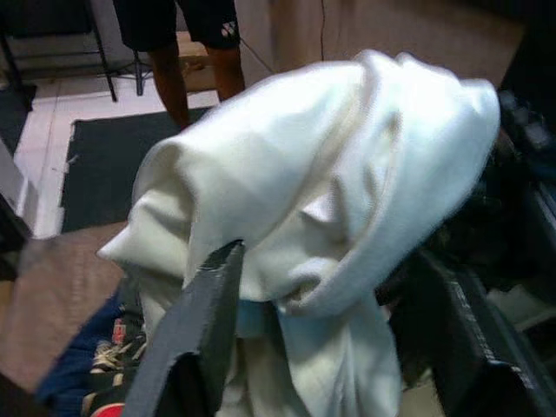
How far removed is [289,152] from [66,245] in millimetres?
1150

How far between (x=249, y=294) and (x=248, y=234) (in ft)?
0.062

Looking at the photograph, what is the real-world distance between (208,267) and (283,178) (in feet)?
0.119

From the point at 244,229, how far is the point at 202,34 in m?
1.110

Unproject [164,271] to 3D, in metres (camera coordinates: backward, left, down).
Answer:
(-0.120, 0.040, 0.022)

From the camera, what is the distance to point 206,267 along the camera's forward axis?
8.8cm

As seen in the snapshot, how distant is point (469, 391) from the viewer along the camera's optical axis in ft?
0.230

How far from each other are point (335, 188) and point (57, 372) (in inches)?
16.38

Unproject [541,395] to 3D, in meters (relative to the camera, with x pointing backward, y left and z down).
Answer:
(-0.066, -0.048, 0.035)

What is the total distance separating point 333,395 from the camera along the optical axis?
128mm

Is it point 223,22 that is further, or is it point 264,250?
point 223,22

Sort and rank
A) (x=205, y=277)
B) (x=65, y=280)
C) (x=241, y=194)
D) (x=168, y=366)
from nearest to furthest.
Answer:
(x=168, y=366), (x=205, y=277), (x=241, y=194), (x=65, y=280)

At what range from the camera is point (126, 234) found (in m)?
0.126

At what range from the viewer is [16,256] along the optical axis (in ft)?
3.348

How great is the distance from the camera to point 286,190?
10.9 centimetres

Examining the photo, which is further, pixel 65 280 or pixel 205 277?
pixel 65 280

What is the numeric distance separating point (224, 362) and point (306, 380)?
0.179 feet

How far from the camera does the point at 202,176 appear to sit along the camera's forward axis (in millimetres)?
102

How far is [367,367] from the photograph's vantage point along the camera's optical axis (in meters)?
0.133

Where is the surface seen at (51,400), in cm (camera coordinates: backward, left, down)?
(-36.1, 23.3, 19.6)

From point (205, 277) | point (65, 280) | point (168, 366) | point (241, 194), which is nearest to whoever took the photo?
point (168, 366)

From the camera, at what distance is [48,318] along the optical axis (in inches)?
35.71
